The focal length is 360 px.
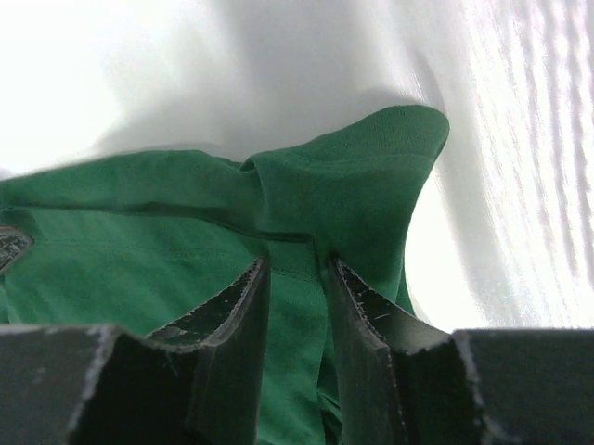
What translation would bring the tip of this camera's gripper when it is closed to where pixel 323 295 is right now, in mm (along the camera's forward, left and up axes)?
(11, -11, -14)

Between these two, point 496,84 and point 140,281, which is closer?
point 496,84

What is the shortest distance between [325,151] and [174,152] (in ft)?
0.242

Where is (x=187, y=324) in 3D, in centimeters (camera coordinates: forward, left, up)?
(8.2, 2.6, -2.3)

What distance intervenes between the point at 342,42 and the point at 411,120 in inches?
1.57

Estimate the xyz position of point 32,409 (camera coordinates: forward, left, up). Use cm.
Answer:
(3.0, 2.3, -1.6)

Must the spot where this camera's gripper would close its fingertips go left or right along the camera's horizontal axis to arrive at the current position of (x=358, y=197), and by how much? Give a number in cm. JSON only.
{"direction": "right", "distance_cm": 2.3}

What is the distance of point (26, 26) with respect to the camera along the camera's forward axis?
0.172m

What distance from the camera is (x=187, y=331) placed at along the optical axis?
0.250 feet

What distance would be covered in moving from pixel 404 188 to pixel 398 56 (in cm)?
4.9

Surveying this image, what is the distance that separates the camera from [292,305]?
166 millimetres

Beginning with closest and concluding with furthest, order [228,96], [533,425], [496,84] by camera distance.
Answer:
[533,425] → [496,84] → [228,96]

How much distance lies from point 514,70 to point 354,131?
0.059 meters

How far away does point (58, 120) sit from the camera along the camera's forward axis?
0.186 meters

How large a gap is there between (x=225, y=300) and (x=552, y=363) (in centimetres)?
7.8

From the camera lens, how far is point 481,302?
0.162 m

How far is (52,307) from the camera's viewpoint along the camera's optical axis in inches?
8.62

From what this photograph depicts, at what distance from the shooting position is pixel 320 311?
6.49 inches

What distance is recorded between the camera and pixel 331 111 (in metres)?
0.148

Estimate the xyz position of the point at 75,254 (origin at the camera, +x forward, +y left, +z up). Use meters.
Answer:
(0.207, 0.130, -0.017)

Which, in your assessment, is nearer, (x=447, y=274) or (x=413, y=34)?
(x=413, y=34)

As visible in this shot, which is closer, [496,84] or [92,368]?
[92,368]

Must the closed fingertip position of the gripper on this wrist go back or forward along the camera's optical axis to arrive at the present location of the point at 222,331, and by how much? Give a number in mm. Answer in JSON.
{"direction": "back", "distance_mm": 73}

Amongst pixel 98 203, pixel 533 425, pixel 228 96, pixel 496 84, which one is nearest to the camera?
pixel 533 425

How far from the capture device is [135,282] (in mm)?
197

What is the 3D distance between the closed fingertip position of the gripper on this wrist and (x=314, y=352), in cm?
5.1

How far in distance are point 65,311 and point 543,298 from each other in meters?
0.255
